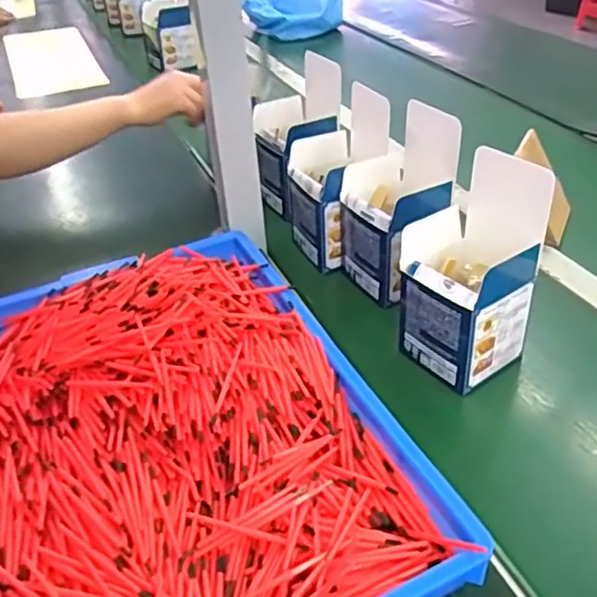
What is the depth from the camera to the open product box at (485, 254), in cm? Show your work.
Edge pixels: (499, 150), (453, 389)
Real span parallel to the image plane ≈ 21.0 cm
Apparent span = √((499 − 453)² + (389 − 150)²) = 243 px
Focal length ≈ 640 px
Distance = focal length × real span / apparent span = 640 × 21.0 / 243 = 55.3 cm
